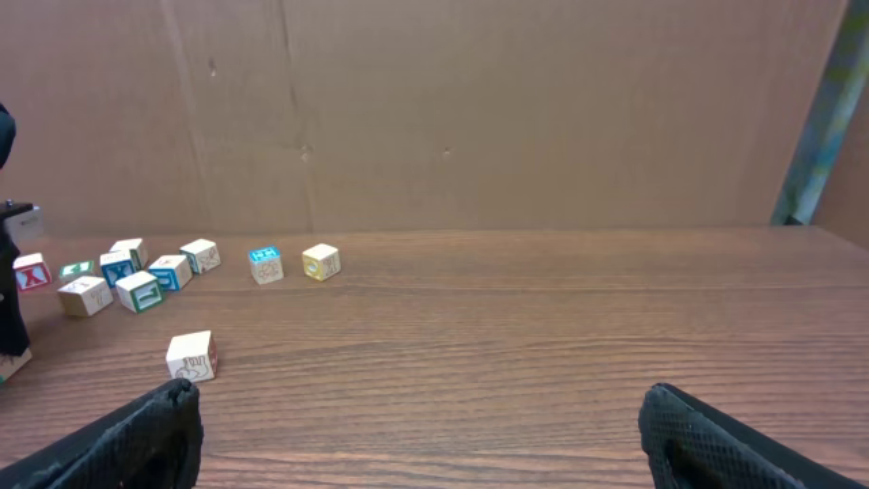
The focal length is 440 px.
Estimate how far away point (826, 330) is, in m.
0.410
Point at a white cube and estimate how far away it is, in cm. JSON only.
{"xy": [200, 251], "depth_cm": 52.3}
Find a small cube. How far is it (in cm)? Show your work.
Location: (321, 260)
Endpoints: (303, 265), (338, 259)
Size in pixels = √((338 − 303)² + (265 − 259)²) = 36 px
True size ≈ 4.1 cm
Depth = focal length × true size ÷ size in pixels = 440 × 4.1 ÷ 36 = 50.1 cm
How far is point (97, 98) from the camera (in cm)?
57.2
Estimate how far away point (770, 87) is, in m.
0.556
